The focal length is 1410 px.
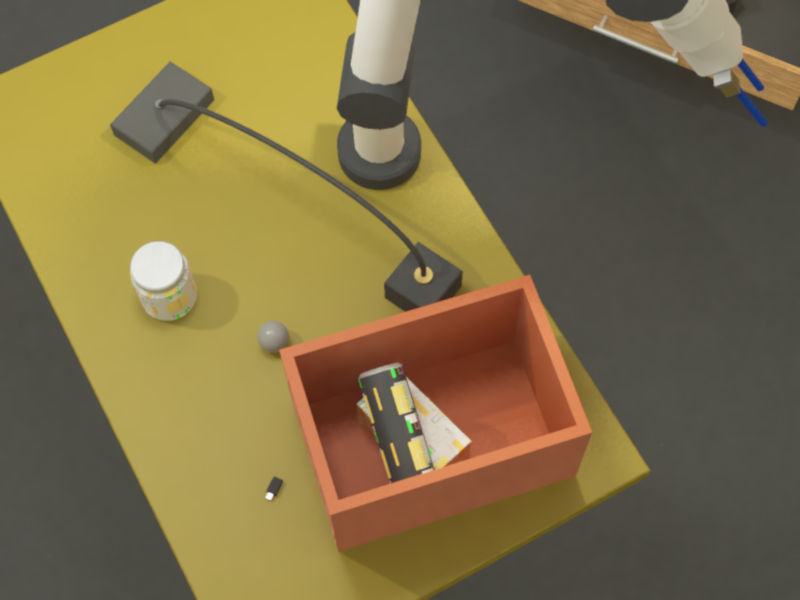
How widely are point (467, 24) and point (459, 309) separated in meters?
1.391

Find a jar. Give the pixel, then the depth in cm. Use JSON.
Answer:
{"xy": [163, 280], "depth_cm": 170.4}

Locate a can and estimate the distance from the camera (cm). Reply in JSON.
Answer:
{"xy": [396, 422], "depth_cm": 158.1}

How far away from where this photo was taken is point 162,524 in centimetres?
168.3

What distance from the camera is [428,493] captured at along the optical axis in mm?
1559

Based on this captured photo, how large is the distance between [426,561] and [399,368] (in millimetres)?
241

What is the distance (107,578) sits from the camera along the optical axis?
2434 millimetres

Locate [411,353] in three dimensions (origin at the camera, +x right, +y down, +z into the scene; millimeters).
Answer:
(14, 64, 1692)

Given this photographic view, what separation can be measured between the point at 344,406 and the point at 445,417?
15.0 cm

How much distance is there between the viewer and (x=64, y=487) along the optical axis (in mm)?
2499

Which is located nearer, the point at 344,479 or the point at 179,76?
the point at 344,479

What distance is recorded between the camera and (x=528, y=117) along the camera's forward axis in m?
2.790

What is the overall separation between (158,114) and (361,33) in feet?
1.307

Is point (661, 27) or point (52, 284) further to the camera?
point (52, 284)

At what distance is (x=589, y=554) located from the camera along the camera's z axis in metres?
2.441

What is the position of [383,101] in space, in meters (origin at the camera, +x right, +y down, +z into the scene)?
(-0.020, -0.235, 1.667)

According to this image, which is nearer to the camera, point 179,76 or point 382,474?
point 382,474

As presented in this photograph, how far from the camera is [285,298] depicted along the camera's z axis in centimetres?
179.8

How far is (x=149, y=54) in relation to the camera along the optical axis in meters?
1.947
